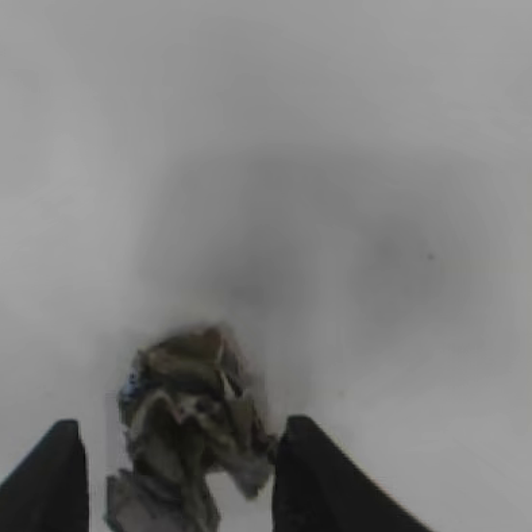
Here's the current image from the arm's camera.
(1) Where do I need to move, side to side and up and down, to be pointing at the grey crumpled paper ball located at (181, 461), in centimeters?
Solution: 0.1 centimeters to the right and 0.1 centimeters down
